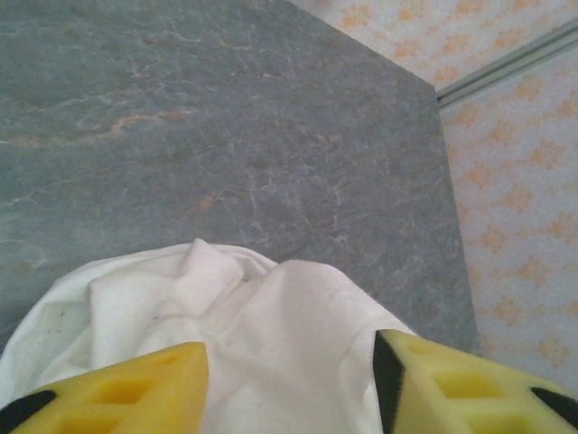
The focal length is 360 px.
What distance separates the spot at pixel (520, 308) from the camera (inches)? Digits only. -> 26
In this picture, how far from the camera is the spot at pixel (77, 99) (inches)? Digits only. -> 13
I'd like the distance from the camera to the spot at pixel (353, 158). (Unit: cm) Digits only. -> 55
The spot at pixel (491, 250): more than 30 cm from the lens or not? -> yes
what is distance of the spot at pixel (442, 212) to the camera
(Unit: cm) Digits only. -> 69
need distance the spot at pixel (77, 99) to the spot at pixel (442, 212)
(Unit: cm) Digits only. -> 63
